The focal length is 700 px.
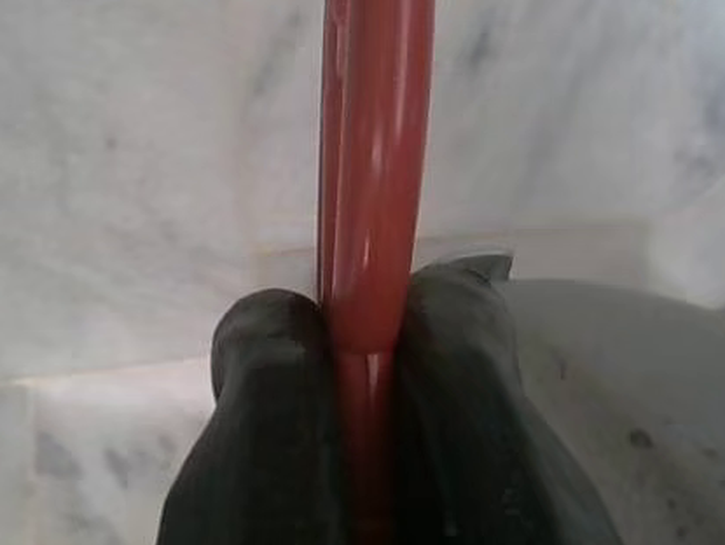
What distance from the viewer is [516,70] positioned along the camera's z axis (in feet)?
2.00

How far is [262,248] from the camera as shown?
615mm

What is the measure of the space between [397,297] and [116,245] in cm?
58.1

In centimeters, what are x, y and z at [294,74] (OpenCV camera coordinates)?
(-5.9, -16.9, 60.2)

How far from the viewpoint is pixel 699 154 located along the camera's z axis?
620mm

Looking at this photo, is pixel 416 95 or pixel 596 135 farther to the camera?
pixel 596 135

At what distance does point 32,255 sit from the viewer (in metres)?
0.61

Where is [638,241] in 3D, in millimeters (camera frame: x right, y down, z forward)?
(234, -26, 624)

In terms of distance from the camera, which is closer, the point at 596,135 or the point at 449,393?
the point at 449,393

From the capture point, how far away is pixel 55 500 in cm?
63.3

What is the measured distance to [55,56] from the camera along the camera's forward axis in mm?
599

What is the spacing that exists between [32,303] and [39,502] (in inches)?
7.49

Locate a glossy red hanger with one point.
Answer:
[379,126]

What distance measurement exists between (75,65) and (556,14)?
41.4 cm

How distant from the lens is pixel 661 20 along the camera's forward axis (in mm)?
611

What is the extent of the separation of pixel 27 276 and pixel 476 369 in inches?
24.77

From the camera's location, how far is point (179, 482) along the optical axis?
0.222 ft

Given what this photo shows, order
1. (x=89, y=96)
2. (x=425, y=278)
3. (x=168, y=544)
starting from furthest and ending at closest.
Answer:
(x=89, y=96) > (x=425, y=278) > (x=168, y=544)
